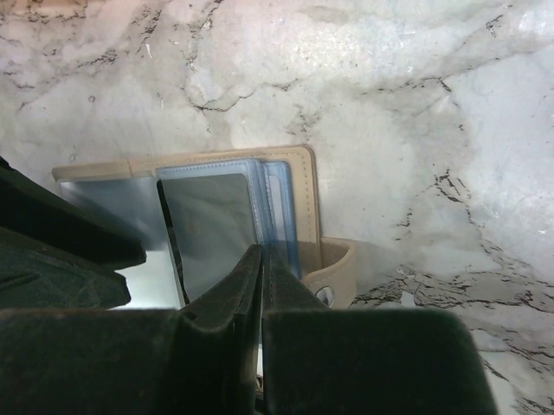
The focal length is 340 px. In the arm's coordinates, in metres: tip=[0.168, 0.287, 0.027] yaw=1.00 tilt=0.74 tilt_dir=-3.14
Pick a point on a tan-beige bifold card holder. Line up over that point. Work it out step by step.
Tan-beige bifold card holder: at (327, 258)
Going straight down, the gripper lands at: (280, 243)
Offset right in the picture ≈ 0.024 m
Offset up in the picture ≈ -0.002 m
Picture right, in the arm's axes = (cos(yaw), sin(yaw)) = (cos(1.00), sin(1.00)) = (0.540, 0.841)
Picture up, in the arm's axes = (-sin(yaw), cos(yaw)) = (-0.841, 0.540)
Move = offset right * picture right + offset up * picture up = 0.024 * (0.540, 0.841) + (-0.002) * (-0.841, 0.540) = (0.015, 0.019) m
Target = tip + move = (0.168, 0.287) + (0.015, 0.019) = (0.183, 0.306) m
Distance to move = sqrt(0.015^2 + 0.019^2) = 0.024 m
Lined up already (within 0.02 m)? 0.024 >= 0.02, so no
